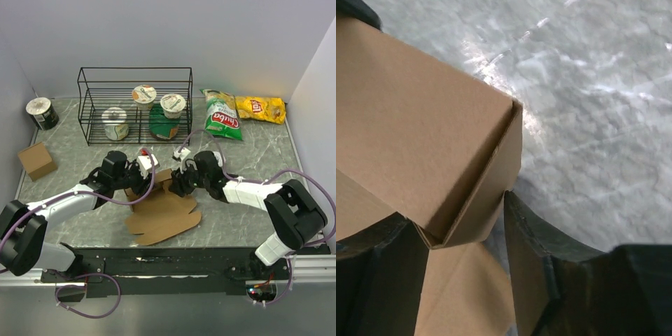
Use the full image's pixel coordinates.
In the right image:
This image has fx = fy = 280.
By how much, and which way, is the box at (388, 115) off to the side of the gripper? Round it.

1 in to the left

